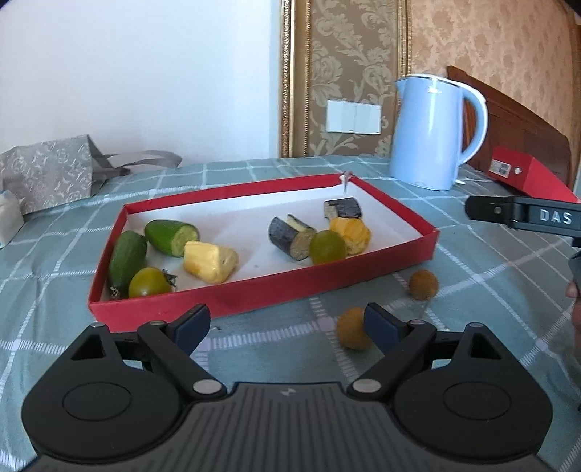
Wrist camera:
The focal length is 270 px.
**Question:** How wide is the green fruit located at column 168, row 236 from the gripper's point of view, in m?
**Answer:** 0.033 meters

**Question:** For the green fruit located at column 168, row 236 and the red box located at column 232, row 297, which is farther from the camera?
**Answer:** the green fruit

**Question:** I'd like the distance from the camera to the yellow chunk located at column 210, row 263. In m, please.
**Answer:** 0.211 meters

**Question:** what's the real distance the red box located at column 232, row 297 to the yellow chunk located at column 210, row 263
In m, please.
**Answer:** 0.042 meters

